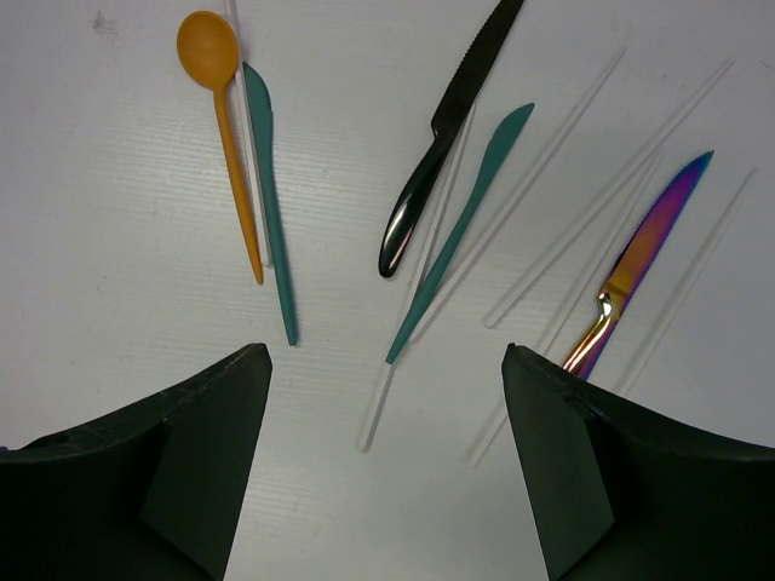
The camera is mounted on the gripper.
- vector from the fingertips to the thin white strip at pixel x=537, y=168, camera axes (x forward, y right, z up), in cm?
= (14.9, 9.6, 9.6)
